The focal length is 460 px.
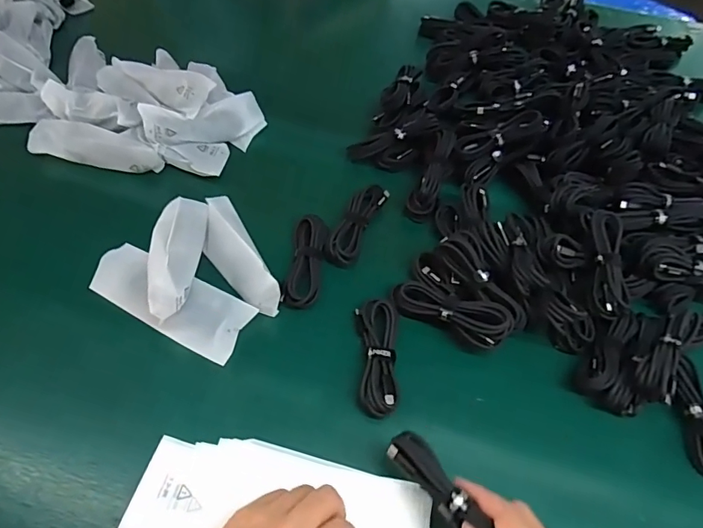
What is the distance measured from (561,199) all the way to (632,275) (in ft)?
0.363

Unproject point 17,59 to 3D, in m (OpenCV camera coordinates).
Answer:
(-0.429, -0.263, 0.557)

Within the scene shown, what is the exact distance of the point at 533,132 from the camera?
57.1 cm

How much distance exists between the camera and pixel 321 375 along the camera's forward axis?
1.548 feet

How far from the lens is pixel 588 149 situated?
60.4 centimetres

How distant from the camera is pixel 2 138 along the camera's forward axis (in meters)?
0.564

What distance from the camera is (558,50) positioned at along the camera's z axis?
75.3 cm

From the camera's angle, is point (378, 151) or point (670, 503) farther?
point (378, 151)

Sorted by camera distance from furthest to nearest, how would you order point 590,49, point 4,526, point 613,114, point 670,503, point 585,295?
point 590,49, point 613,114, point 585,295, point 670,503, point 4,526

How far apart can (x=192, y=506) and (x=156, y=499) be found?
0.029 metres

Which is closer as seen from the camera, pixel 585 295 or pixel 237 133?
pixel 585 295

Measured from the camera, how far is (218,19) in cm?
115.9

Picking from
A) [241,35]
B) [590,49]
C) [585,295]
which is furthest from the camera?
[241,35]

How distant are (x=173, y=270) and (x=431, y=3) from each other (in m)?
0.999

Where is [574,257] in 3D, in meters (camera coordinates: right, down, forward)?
(0.220, -0.006, 0.489)

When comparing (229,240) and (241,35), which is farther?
(241,35)

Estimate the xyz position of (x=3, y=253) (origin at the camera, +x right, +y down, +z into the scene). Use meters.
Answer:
(-0.580, -0.018, 0.721)

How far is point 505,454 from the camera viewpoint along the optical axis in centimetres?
42.2

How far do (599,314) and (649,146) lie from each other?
0.244 m

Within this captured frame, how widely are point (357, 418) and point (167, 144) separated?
0.374 meters

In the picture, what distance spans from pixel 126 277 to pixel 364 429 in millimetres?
273

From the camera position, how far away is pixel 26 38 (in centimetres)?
59.6

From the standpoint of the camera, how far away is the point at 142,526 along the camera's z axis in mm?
329
